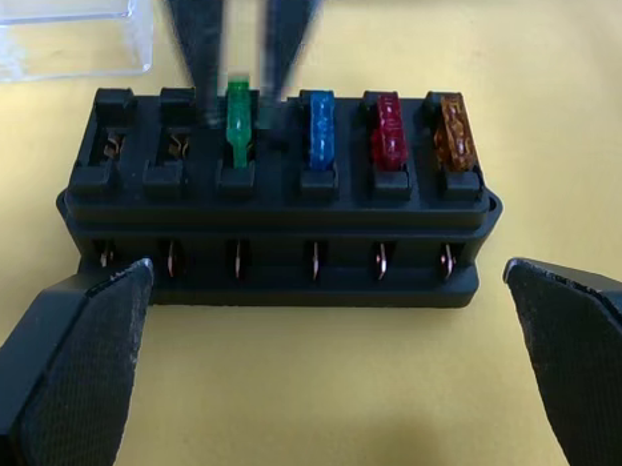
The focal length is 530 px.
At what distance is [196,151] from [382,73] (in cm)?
8.4

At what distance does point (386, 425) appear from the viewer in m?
0.110

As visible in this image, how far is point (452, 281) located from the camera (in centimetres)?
12.3

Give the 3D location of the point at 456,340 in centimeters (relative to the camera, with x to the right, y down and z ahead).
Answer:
(3.3, 2.5, 12.3)

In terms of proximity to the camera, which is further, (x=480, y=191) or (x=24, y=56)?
(x=24, y=56)

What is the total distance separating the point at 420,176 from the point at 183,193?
2.03 inches

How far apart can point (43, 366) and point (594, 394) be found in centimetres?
7.2

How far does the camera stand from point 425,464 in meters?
0.106

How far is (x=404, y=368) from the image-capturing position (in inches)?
4.66

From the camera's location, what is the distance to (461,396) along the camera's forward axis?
4.52 inches

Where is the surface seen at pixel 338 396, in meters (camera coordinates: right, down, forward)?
(0.006, 0.035, 0.114)

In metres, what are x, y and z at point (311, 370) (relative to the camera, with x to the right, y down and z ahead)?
(0.000, 0.031, 0.117)

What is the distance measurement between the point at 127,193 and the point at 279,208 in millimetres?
32

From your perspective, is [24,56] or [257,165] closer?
[257,165]

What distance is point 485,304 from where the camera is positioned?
129mm

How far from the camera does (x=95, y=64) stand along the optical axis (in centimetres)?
17.2

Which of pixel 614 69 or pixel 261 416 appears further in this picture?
pixel 614 69

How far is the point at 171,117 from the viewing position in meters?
0.121

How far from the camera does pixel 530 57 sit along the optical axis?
7.25 inches

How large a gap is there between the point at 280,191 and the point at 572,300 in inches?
2.31

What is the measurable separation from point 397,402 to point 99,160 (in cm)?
8.5
